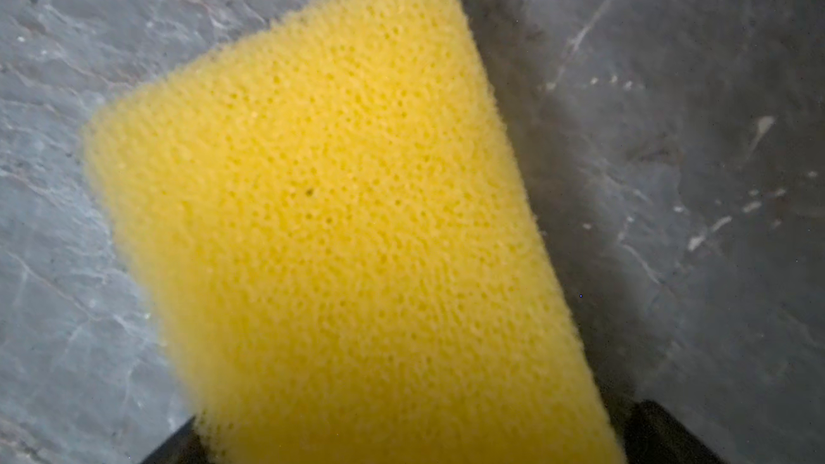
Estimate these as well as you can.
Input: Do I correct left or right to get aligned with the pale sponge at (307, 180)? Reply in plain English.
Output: Left, no doubt.
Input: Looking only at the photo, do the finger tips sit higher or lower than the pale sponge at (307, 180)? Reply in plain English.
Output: In the photo, the finger tips appear lower than the pale sponge at (307, 180).
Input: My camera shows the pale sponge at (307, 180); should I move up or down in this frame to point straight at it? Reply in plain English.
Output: The gripper should go up.
